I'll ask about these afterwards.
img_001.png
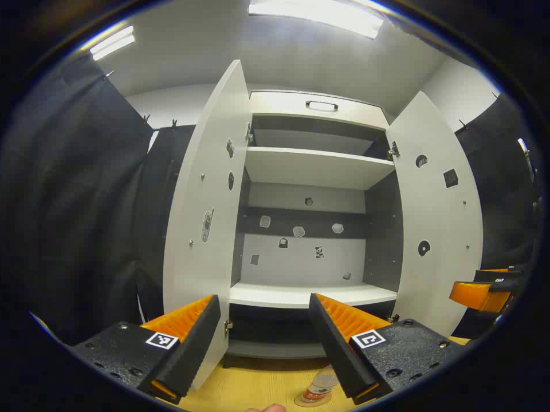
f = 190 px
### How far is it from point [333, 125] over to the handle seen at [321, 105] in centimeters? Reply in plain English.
Close to 9.3 cm.

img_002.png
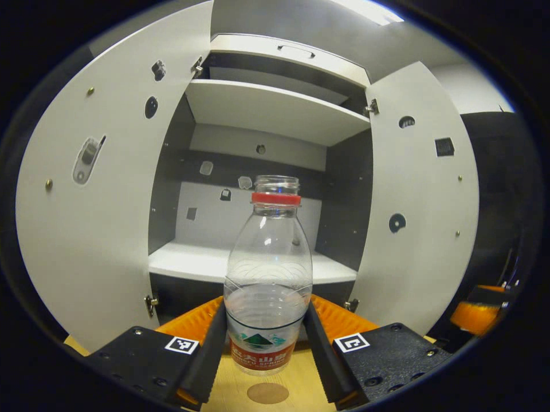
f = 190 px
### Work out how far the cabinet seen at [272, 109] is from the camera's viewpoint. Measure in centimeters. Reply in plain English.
43.3 cm.

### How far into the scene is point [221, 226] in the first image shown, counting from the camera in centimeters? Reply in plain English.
Somewhere near 32.2 cm.

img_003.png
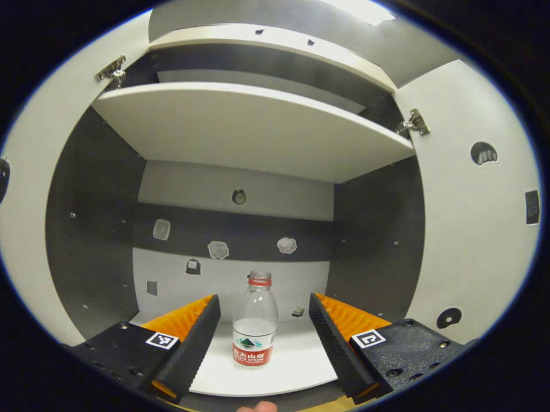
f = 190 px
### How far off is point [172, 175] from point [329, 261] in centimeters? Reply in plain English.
About 46.8 cm apart.

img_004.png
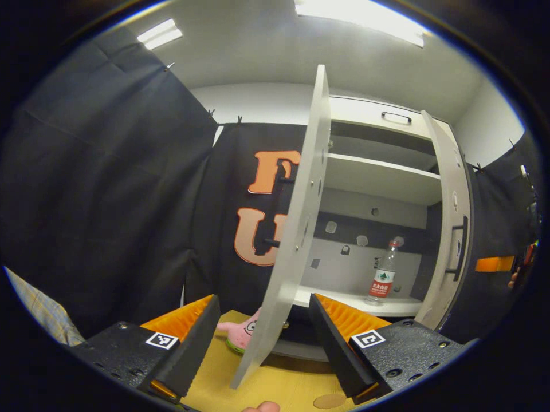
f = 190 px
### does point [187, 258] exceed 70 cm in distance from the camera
Yes.

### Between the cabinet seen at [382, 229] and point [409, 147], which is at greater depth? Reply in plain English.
The cabinet seen at [382, 229] is further.

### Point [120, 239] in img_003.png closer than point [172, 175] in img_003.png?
Yes.

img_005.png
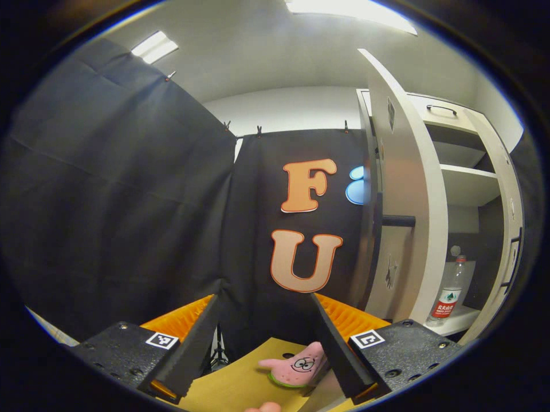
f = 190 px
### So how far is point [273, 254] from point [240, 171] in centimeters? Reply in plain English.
approx 54.5 cm

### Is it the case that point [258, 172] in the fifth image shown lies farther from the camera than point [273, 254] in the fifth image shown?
Yes.

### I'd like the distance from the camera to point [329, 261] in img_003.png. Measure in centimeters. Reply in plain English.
45.7 cm.

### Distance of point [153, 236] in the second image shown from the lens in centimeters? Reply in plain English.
Maybe 33.6 cm.

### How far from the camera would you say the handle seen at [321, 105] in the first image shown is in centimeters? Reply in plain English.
It's roughly 53.6 cm from the lens.

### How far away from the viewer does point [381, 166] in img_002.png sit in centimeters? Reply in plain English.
I'd estimate 37.4 cm.

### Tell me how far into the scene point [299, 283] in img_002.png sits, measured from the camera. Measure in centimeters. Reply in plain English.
Roughly 9.7 cm from the viewpoint.

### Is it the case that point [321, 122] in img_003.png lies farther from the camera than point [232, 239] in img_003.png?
No.

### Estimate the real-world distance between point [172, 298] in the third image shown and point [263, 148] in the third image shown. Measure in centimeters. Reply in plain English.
43.0 cm or so.

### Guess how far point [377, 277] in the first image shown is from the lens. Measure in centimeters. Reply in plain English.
About 54.1 cm from the camera.

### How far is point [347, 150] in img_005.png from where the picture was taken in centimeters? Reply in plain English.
Close to 86.1 cm.

